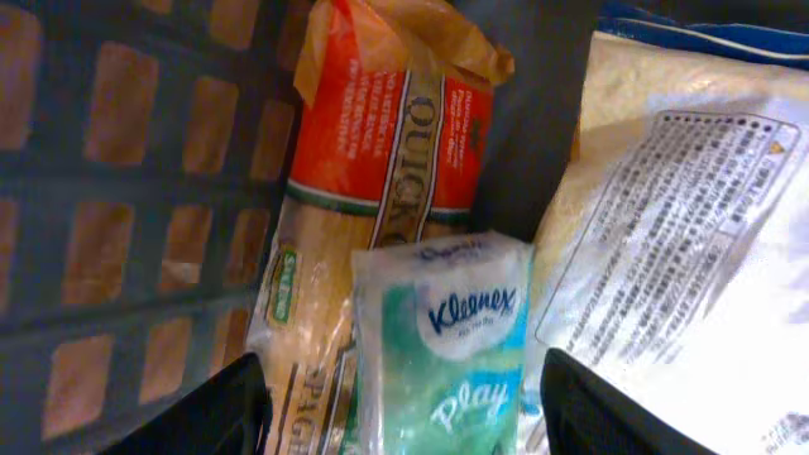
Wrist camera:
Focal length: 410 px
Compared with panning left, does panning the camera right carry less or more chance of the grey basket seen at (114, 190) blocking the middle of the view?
less
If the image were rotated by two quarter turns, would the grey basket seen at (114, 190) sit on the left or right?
right
